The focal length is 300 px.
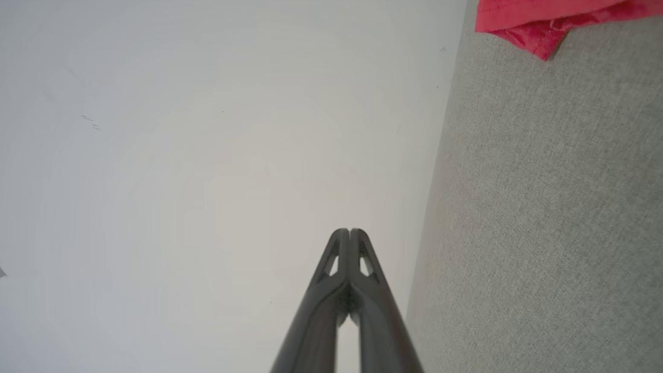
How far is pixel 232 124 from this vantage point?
608mm

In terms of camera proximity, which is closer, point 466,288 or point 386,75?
point 466,288

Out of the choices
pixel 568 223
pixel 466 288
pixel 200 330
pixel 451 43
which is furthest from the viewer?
pixel 200 330

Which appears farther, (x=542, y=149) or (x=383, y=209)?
(x=383, y=209)

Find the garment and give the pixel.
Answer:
[563,6]

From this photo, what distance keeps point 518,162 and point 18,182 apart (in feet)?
2.818

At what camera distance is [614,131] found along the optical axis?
0.124m

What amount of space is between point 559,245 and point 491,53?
0.160m

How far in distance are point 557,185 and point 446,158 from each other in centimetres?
16.8

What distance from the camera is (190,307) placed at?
713 mm

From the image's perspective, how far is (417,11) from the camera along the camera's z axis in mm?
550

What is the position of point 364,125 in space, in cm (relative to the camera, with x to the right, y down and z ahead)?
(6.9, -12.6, 61.7)

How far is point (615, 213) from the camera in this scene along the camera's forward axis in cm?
12.1

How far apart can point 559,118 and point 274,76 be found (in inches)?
20.85

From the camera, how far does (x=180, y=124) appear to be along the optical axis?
23.24 inches

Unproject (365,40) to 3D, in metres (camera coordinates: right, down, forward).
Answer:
(0.064, -0.273, 0.570)

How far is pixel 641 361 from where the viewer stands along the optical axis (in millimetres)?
105

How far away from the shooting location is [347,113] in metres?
0.612
